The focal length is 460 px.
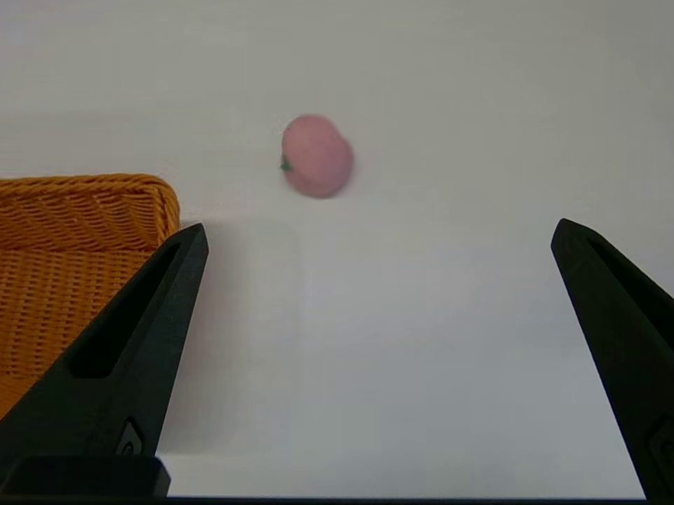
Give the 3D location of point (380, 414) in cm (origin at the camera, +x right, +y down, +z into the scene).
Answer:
(3.7, 13.9, 38.8)

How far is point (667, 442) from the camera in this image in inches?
3.11

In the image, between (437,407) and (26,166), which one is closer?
(437,407)

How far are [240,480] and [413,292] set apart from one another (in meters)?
0.222

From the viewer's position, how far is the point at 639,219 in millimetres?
404

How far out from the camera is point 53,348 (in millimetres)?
404

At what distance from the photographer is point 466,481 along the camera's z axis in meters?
0.366

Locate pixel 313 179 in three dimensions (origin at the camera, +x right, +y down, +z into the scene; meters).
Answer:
(-0.022, -0.069, 0.431)

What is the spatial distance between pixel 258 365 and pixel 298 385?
0.133 ft

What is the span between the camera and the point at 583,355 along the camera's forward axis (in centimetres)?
38.0

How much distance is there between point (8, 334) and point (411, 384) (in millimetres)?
364

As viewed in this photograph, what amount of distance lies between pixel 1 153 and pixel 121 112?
14.7 cm

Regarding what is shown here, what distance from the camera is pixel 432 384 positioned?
0.389m

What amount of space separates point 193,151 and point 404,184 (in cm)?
22.5

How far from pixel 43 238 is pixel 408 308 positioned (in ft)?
1.090

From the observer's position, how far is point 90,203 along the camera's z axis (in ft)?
1.144

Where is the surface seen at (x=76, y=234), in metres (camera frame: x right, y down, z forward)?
(-0.228, -0.016, 0.397)

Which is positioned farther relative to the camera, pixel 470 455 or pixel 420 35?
pixel 420 35

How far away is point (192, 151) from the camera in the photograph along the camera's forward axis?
0.480 metres

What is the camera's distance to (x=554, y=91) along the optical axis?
446 millimetres
